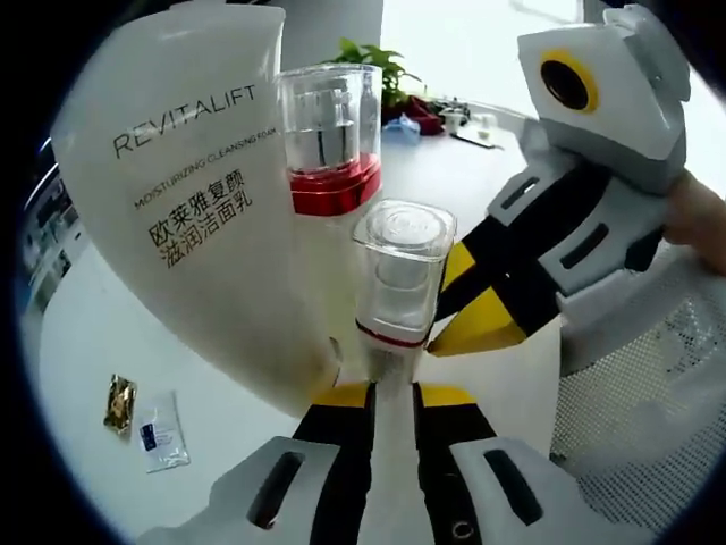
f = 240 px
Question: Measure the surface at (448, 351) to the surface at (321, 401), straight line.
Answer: ~6.0 cm

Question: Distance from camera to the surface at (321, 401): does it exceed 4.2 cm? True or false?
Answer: True

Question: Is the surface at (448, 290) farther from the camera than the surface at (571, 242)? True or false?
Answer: True

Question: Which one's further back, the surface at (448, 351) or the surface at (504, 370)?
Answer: The surface at (504, 370)

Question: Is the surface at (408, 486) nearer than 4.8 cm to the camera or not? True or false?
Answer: False

